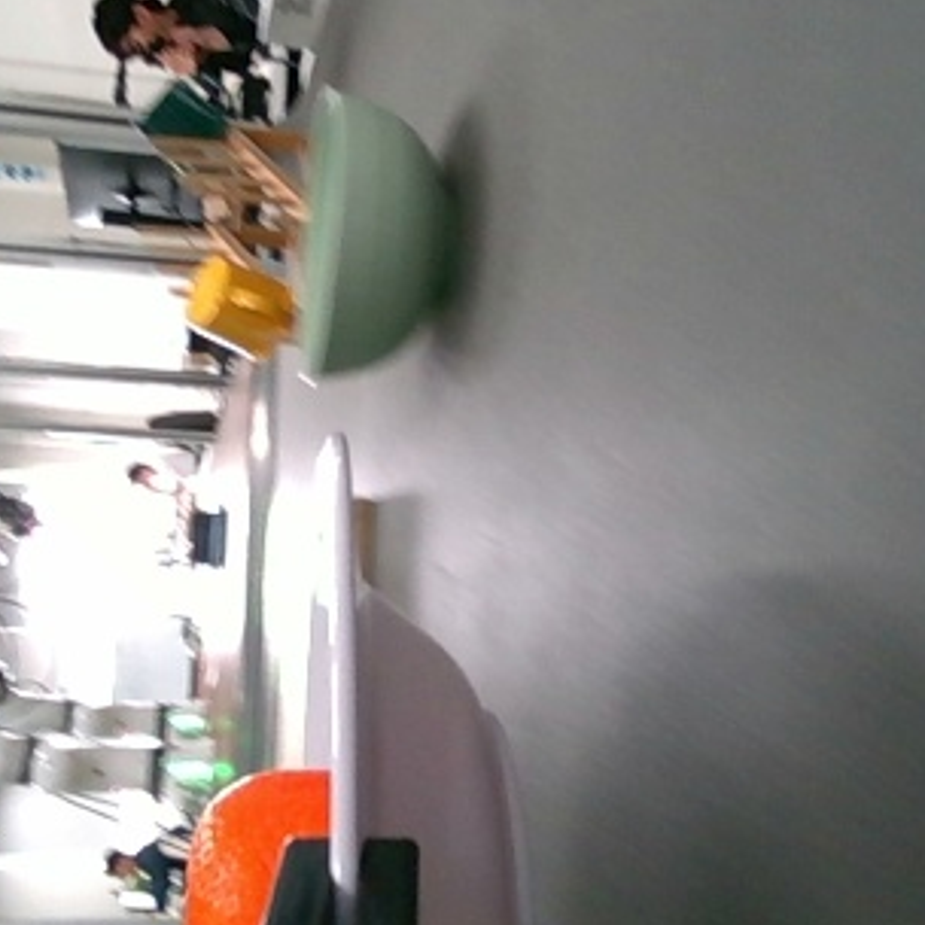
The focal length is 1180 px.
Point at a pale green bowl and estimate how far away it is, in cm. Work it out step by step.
Position in the image: (378, 232)
Endpoints: (370, 363), (384, 111)
Size in the image = √((384 − 370)² + (363 − 111)²) = 252 px
Physical size ≈ 10.9 cm
Depth = focal length × physical size / size in the image = 1180 × 10.9 / 252 = 51.0 cm
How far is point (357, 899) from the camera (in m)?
0.14
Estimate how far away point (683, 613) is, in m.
0.26
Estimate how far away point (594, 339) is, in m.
0.33
